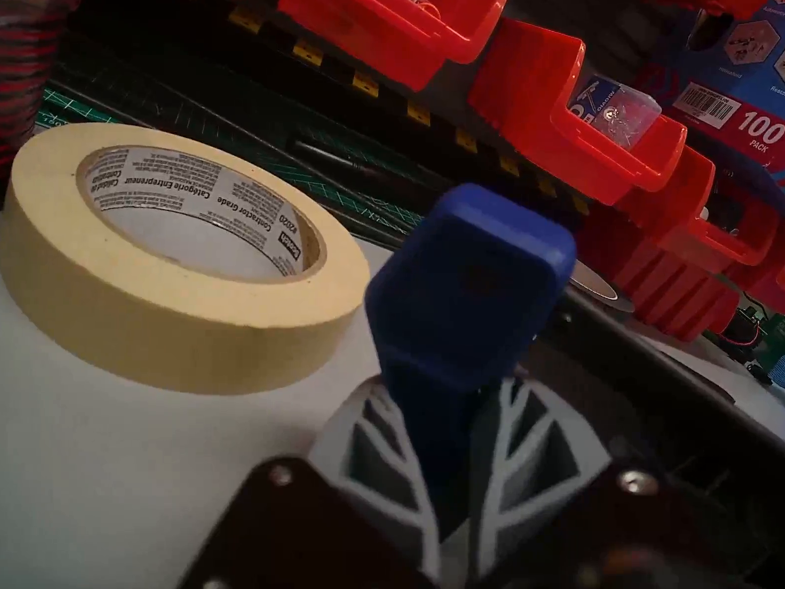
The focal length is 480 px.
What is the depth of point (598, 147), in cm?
28.4
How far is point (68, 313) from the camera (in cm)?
9.9
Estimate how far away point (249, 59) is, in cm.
42.0
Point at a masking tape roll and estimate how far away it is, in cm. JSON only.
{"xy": [159, 258], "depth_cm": 11.3}
